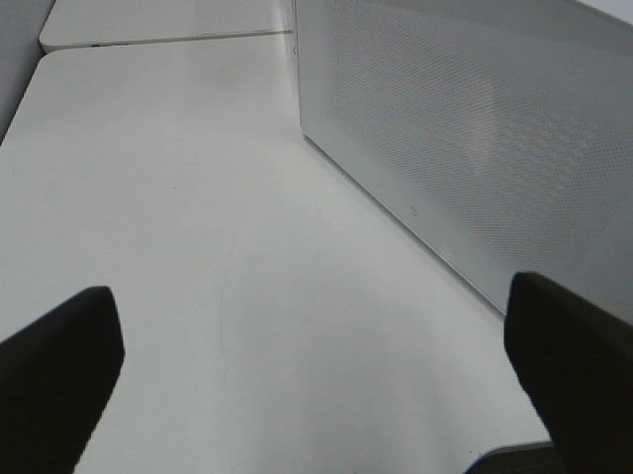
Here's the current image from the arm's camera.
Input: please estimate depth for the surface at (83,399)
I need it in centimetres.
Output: 10 centimetres, roughly.
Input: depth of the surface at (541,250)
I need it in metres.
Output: It's 0.32 metres away.
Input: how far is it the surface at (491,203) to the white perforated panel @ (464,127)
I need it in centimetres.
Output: That's roughly 6 centimetres.
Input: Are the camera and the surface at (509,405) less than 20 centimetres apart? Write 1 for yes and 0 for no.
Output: 0
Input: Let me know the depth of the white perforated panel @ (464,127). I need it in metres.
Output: It's about 0.33 metres away.
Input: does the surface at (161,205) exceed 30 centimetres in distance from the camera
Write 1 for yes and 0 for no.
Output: 1
